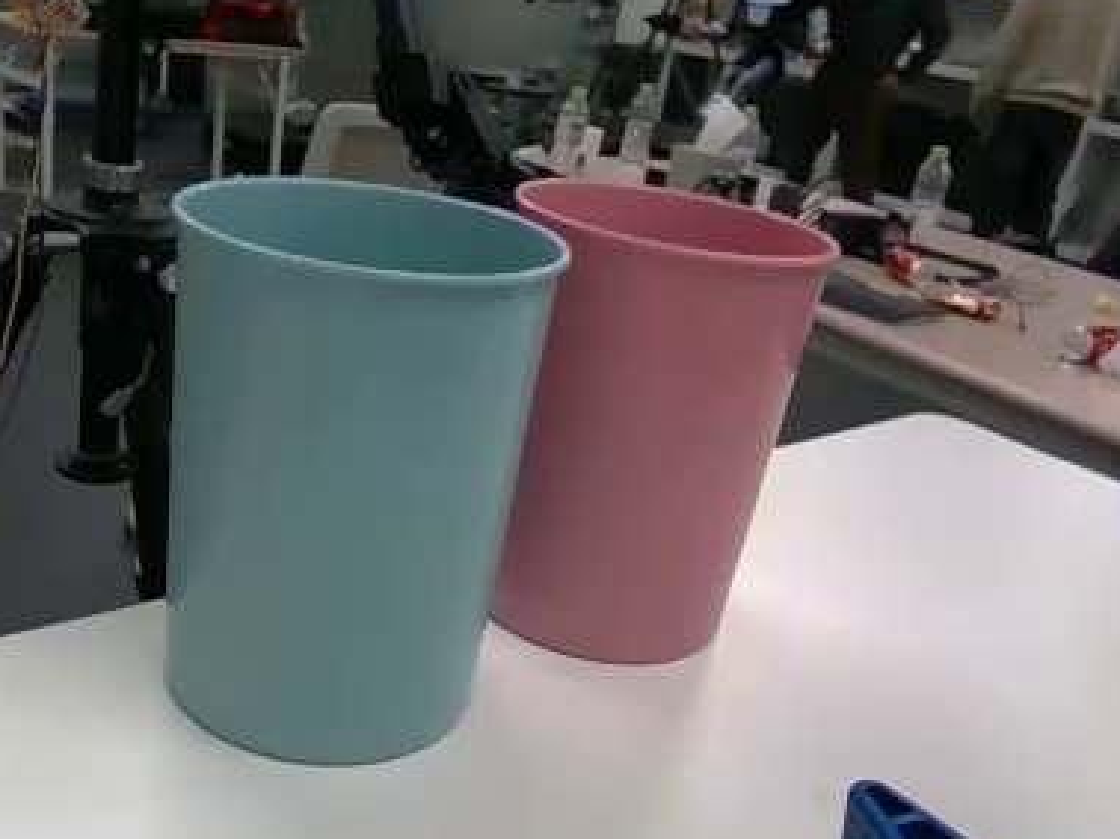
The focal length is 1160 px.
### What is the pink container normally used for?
It is normally used for holding trash or other items.

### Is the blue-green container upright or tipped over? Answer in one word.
Upright

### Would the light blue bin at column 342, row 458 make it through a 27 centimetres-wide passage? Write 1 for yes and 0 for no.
1

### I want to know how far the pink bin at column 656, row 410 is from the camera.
55.0 centimetres

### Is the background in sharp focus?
No, the background looks soft and somewhat blurry.

